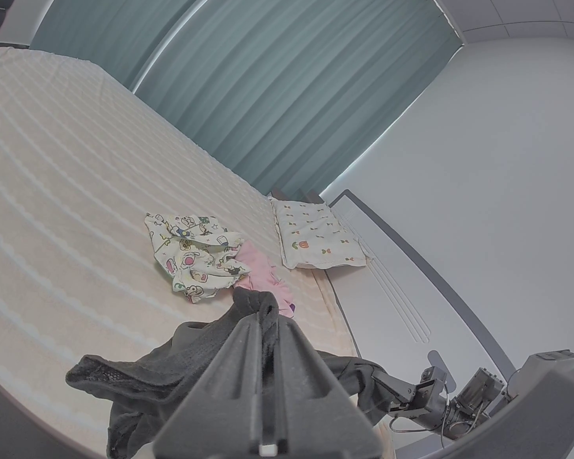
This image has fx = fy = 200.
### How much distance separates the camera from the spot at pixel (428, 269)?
Approximately 0.749 metres.

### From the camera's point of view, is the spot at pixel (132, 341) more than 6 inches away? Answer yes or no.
yes

